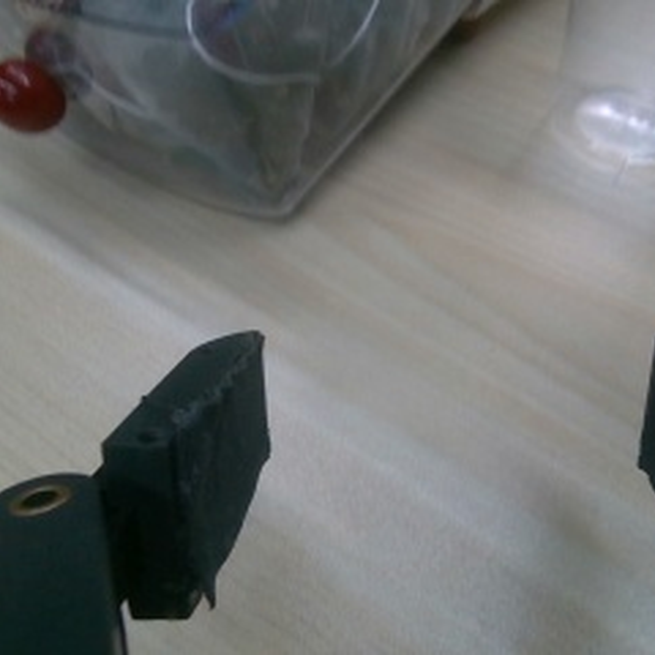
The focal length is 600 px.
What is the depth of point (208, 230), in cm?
16.2
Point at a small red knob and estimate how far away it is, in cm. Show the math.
Location: (25, 99)
Opposite edges: (0, 120), (48, 72)
Size in pixels = sqrt((48 - 0)**2 + (120 - 72)**2) = 68 px
Physical size ~ 1.6 cm
Depth = focal length * physical size / size in pixels = 600 * 1.6 / 68 = 14.1 cm
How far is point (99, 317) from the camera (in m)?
0.145
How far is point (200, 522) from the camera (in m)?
0.068
